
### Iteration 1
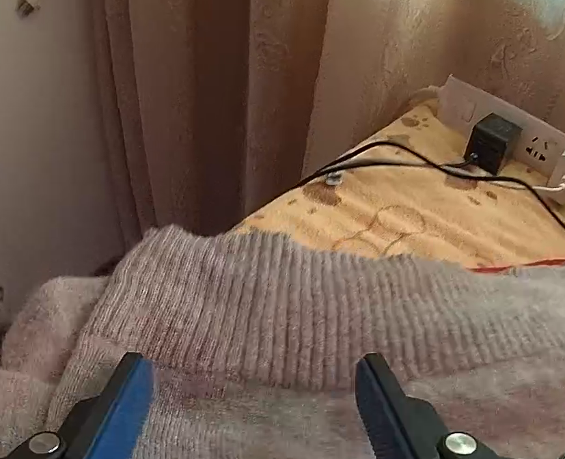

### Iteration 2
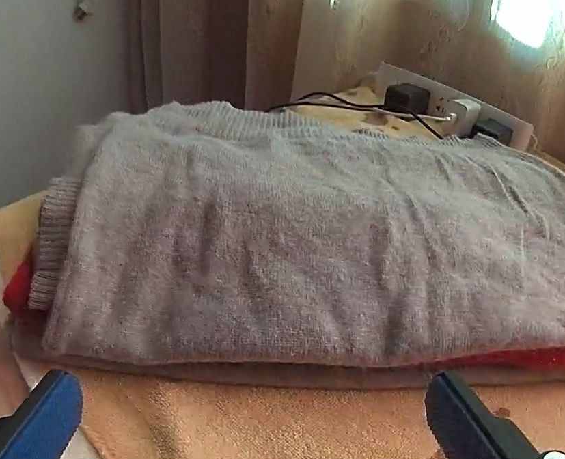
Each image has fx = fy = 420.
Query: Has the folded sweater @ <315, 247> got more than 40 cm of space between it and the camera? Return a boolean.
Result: False
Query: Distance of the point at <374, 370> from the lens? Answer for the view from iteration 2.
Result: 19.2 cm, roughly.
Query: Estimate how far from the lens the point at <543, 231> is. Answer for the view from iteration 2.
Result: About 25.3 cm from the camera.
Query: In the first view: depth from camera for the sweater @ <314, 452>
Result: Approximately 11.5 cm.
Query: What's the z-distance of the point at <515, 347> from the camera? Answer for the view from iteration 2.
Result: Its depth is about 18.2 cm.
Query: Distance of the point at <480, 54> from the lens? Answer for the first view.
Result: Roughly 44.6 cm.
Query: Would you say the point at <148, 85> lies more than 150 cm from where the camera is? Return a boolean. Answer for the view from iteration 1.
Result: False
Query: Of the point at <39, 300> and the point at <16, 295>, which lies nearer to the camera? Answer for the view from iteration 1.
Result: The point at <39, 300> is in front.
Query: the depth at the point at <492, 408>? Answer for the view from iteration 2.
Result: Approximately 19.0 cm.
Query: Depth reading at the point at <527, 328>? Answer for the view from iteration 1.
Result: Roughly 15.4 cm.
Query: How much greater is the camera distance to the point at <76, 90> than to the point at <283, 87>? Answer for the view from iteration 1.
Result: My estimate is 12.5 cm.
